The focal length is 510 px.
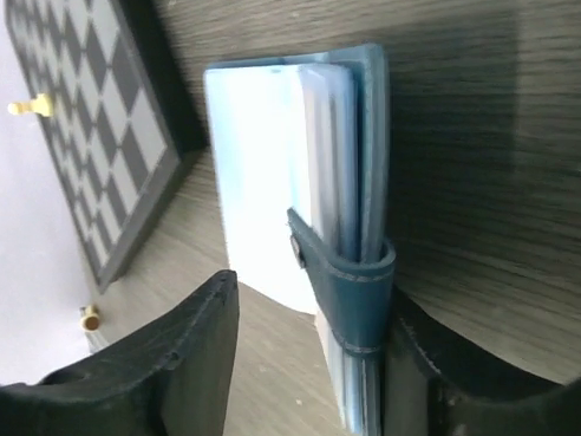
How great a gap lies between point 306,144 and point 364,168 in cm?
1.8

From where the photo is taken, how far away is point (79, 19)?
1.086 feet

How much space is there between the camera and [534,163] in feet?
0.393

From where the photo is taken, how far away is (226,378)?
0.441 feet

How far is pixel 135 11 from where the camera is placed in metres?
0.268

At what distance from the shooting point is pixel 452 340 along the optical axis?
9.2cm

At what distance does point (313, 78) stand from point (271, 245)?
80mm

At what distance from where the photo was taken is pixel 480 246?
0.140 meters

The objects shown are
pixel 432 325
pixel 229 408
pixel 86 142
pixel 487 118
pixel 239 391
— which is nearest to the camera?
pixel 432 325

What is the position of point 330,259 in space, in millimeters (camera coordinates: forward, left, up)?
(118, -9, -10)

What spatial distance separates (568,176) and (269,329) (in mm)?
180

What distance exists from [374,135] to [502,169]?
37 mm

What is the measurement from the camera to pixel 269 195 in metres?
0.178

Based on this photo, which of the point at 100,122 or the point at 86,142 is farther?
the point at 86,142

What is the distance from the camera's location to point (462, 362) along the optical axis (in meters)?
0.081

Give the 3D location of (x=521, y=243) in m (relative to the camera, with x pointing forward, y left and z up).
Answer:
(0.128, -0.059, -0.007)

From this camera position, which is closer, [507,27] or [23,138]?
[507,27]

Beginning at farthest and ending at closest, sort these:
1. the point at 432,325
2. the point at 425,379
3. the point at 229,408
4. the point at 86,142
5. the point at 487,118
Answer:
the point at 86,142
the point at 229,408
the point at 487,118
the point at 432,325
the point at 425,379

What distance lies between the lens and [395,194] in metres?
0.163

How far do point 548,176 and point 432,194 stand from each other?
37 millimetres

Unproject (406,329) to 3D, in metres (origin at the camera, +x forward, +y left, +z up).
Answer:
(0.098, -0.023, -0.022)

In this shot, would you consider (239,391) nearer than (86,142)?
Yes

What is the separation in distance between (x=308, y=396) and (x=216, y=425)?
5.15 inches
